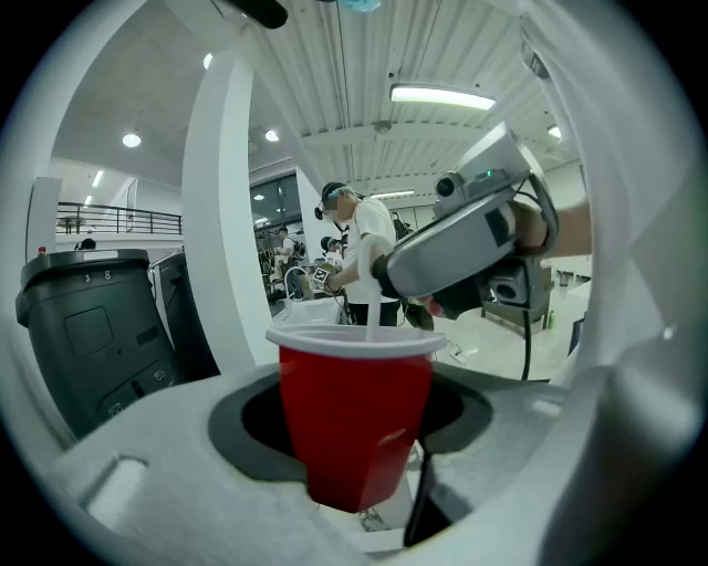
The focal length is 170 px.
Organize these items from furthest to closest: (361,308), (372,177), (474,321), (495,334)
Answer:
(372,177), (474,321), (495,334), (361,308)

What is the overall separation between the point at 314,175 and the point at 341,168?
680mm

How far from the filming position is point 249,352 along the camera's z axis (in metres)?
0.550

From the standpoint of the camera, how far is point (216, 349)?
1.845ft

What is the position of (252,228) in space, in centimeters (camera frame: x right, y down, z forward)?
(-46.4, -23.7, 66.8)

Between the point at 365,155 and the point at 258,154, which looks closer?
the point at 365,155

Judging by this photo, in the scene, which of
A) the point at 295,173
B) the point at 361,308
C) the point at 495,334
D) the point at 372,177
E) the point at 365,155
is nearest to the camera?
the point at 361,308

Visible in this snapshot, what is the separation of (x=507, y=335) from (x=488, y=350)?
439 millimetres

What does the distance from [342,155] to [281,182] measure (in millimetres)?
3151

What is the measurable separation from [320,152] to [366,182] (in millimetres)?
1742

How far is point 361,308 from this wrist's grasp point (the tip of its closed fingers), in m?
0.904

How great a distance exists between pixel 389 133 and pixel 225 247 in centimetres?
242.4

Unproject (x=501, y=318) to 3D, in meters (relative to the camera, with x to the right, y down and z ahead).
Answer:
(2.023, 0.533, 1.851)

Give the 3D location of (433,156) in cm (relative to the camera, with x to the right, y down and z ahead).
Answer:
(152.3, -244.7, 266.4)

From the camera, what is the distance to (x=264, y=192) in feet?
15.252

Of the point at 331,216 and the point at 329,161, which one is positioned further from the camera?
the point at 329,161

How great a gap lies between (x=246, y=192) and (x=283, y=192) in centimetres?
496.1

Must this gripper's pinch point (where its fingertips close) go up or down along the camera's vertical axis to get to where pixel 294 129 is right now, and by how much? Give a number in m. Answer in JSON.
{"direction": "up", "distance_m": 1.799}

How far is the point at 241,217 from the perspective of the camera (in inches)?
23.35

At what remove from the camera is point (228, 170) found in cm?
49.7

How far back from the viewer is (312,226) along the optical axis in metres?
4.491

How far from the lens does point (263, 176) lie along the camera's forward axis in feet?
14.493

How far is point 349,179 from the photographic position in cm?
346.0

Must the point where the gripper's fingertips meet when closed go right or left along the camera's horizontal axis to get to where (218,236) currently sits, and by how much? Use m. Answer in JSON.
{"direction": "left", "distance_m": 0.492}

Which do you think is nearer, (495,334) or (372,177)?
(495,334)

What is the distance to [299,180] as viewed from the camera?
431.3 cm

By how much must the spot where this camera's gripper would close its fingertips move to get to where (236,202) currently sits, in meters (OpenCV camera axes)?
(-0.492, -0.370, 0.448)
